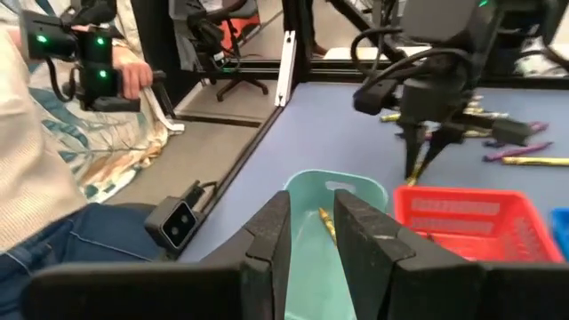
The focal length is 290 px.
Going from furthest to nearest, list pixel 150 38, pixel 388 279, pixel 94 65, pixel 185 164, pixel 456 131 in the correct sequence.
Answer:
pixel 150 38 > pixel 185 164 > pixel 94 65 > pixel 456 131 > pixel 388 279

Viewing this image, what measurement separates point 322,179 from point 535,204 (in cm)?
23.4

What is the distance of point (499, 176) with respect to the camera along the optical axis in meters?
0.35

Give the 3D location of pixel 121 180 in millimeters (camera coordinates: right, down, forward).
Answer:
(-987, 126, 1742)

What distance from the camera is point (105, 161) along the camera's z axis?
6.064 ft

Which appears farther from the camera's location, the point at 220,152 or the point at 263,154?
the point at 220,152

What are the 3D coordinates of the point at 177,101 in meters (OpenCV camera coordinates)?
(-0.873, -0.476, 2.356)

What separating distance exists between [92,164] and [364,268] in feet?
6.90

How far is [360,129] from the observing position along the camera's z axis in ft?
1.52

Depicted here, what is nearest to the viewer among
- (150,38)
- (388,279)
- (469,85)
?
(388,279)

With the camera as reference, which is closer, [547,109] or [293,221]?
[293,221]

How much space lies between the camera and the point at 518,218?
0.26 meters

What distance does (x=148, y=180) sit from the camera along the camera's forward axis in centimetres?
172.0

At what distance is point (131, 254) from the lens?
1.517 feet

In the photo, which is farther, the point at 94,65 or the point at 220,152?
the point at 220,152

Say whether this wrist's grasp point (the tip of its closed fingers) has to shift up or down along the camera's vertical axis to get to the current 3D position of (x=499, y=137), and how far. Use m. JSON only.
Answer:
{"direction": "up", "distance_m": 0.041}

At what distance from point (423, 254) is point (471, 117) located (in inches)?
12.14

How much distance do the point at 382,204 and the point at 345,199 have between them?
208mm

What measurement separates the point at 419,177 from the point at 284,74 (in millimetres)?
323

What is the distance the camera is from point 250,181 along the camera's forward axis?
0.41 metres

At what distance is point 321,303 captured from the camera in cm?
26.6

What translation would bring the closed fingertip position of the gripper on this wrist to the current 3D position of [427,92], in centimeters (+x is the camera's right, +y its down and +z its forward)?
(12.3, -8.2, 16.0)

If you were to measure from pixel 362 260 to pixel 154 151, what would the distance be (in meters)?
2.05

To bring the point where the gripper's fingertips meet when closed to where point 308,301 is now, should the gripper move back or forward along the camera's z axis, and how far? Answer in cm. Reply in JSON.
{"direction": "forward", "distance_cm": 16.0}

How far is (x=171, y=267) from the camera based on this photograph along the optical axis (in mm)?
37

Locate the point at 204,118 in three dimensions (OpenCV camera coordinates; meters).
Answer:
(-0.599, -0.309, 2.158)

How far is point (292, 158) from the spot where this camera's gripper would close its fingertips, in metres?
0.33
